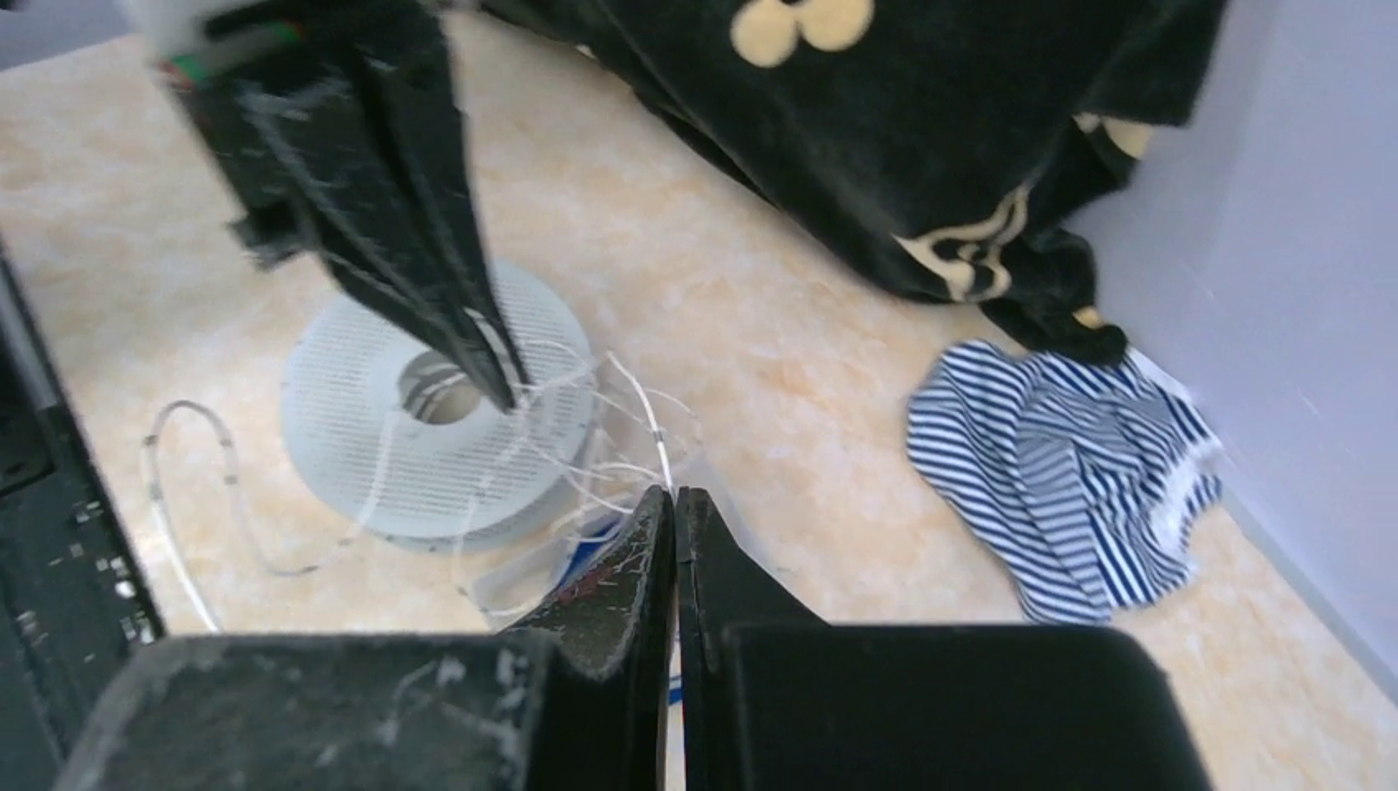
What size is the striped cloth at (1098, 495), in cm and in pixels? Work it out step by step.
Actual span ≈ 22.1 cm
Endpoints: (985, 343), (1170, 590)
Span in pixels = √((1170 - 985)² + (590 - 343)²) = 309 px
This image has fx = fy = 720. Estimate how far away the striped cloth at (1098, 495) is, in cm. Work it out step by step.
Distance = focal length × actual span / span in pixels = 720 × 22.1 / 309 = 51.5 cm
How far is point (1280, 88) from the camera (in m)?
0.446
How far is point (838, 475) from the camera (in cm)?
54.6
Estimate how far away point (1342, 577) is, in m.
0.561
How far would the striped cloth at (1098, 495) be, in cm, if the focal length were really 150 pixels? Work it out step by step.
Distance = focal length × actual span / span in pixels = 150 × 22.1 / 309 = 10.7 cm
